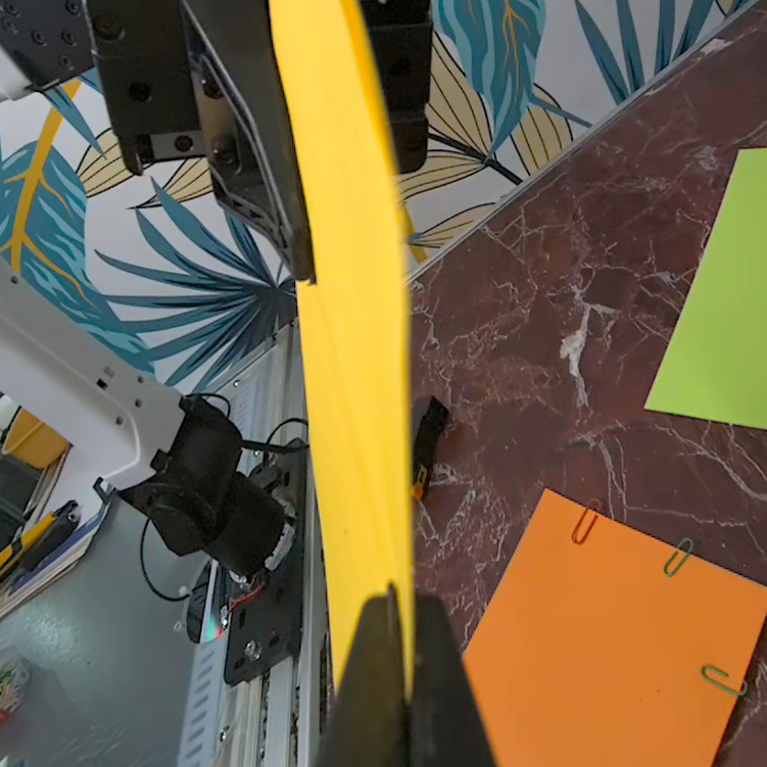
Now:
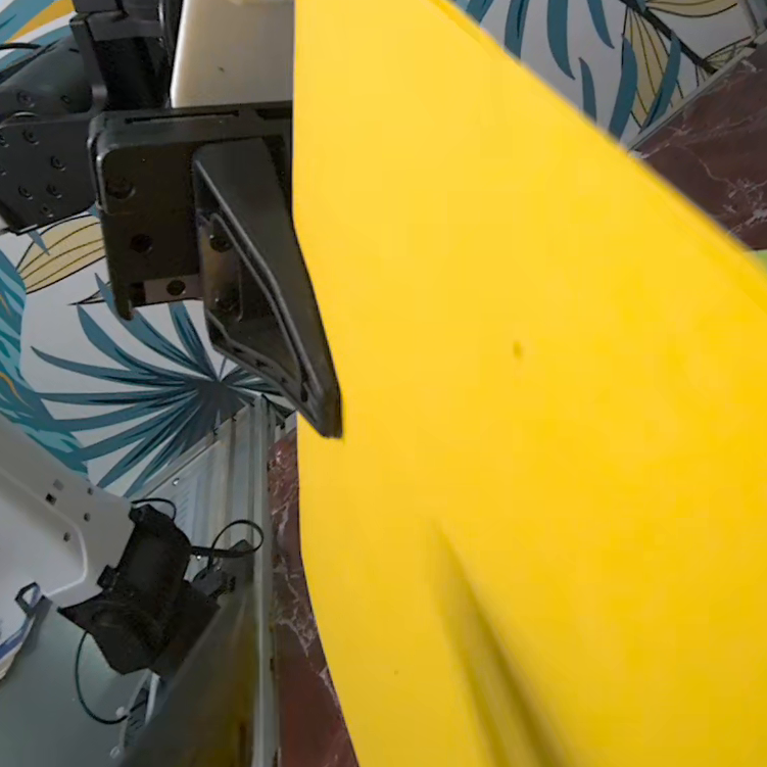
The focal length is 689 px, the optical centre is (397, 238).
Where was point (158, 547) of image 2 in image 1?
[210, 436]
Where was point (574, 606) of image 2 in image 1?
moved
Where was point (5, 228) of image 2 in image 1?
[28, 85]
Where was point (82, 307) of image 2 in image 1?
[140, 211]
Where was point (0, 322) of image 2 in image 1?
[64, 225]
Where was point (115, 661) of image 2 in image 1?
[172, 541]
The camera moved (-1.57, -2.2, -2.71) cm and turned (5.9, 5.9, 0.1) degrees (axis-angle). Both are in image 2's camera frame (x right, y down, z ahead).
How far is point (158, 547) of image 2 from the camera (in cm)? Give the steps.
Match in image 1: (210, 436)
Lens distortion: small, but non-square pixels can throw off triangulation
Depth by eye ≈ 51.9 cm
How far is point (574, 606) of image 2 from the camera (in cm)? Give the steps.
Match in image 1: it moved, so can't triangulate
Depth by eye ≈ 7.2 cm
